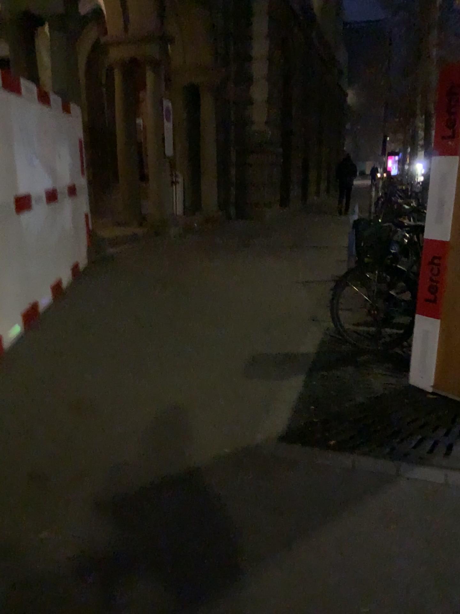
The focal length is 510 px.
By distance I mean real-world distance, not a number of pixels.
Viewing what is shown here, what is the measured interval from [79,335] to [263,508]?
2604 mm

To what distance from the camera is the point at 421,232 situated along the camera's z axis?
3250 mm

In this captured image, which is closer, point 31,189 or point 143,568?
point 143,568

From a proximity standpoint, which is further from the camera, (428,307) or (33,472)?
(428,307)

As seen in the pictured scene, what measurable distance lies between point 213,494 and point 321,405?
45.2 inches

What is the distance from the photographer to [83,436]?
2.76 meters

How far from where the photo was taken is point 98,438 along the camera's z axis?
2.74 meters

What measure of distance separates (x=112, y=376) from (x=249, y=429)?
113 cm

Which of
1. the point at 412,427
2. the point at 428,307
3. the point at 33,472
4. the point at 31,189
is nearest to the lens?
the point at 33,472

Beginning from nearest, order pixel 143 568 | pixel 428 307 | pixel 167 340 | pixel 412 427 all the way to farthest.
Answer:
1. pixel 143 568
2. pixel 412 427
3. pixel 428 307
4. pixel 167 340

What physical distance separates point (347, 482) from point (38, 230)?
12.0ft

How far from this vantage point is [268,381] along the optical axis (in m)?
3.53

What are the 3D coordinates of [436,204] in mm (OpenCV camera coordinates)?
(1251, -582, 3061)

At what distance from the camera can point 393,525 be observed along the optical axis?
6.80 ft

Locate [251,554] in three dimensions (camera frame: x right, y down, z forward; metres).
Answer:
(0.09, 0.96, 1.92)

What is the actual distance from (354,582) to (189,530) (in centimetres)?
66

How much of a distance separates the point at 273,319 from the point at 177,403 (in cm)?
188

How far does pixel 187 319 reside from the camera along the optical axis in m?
4.77

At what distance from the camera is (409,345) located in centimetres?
350

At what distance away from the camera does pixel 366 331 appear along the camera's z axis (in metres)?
3.96

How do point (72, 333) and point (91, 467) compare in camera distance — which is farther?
point (72, 333)

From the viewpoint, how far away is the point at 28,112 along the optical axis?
4578 mm

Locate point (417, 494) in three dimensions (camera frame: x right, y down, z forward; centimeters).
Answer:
(84, 87, 227)
